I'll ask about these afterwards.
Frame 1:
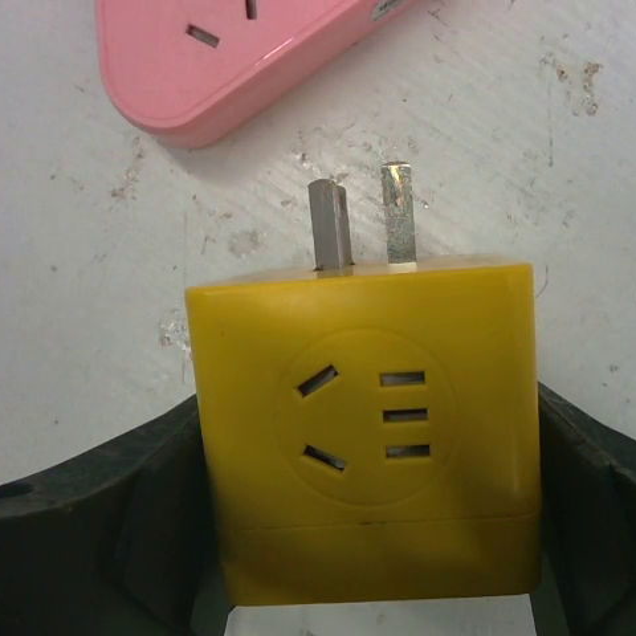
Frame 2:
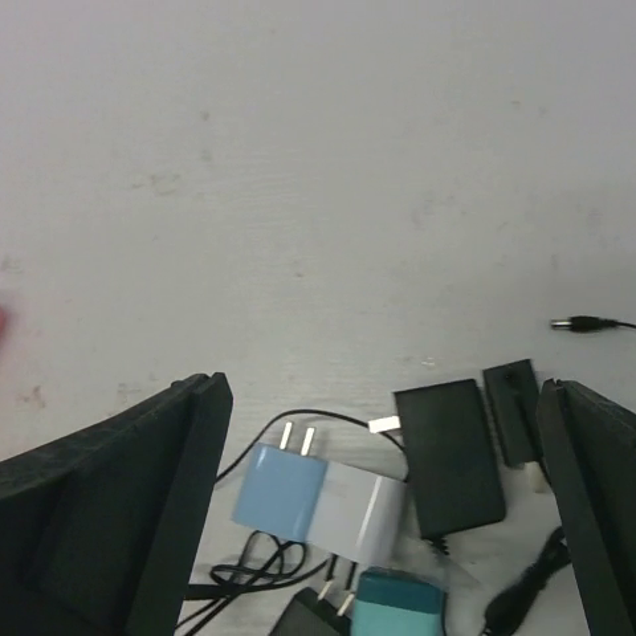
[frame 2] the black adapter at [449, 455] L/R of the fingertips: right
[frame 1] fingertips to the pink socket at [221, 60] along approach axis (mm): 51
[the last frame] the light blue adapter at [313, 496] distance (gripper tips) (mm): 164
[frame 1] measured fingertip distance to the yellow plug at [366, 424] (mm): 56
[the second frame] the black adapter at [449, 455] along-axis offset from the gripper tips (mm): 49
